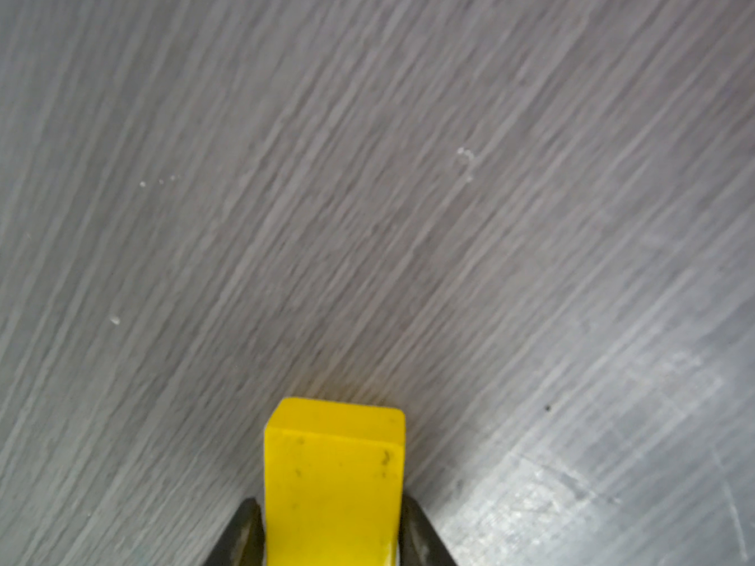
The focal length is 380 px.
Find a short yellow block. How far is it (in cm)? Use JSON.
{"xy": [334, 446], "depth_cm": 8.0}
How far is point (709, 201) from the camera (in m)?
0.07
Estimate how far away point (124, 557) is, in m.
0.12
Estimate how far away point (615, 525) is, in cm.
8.8
